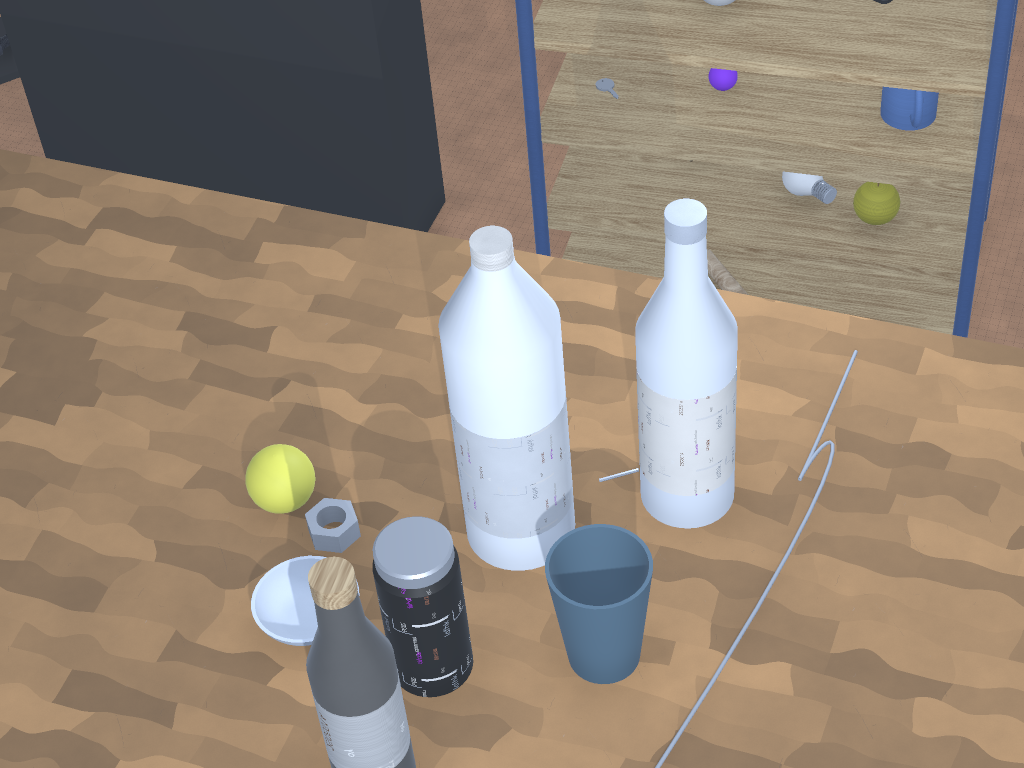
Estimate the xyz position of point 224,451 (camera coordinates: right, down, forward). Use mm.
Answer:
(-245, 57, 1615)

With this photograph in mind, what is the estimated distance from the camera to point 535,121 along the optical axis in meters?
2.556

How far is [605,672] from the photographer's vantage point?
1408mm

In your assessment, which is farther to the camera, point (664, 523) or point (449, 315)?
point (664, 523)

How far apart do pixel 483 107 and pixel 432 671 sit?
1.889 metres

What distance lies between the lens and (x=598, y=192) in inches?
107.27

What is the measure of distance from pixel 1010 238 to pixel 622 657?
5.419 ft

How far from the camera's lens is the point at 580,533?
1.390 m

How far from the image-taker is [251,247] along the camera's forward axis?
179.5cm

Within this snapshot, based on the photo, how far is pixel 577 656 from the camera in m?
1.403

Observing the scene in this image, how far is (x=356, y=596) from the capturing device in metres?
1.229

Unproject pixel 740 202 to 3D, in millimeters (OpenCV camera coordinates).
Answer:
(324, -257, 2688)

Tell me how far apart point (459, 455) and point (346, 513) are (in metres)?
0.139

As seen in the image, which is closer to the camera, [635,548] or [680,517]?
[635,548]

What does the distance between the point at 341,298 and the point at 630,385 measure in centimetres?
28.9

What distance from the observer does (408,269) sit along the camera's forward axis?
1.758 meters

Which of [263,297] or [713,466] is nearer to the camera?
[713,466]

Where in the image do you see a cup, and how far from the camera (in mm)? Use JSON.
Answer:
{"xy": [600, 580], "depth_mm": 1424}
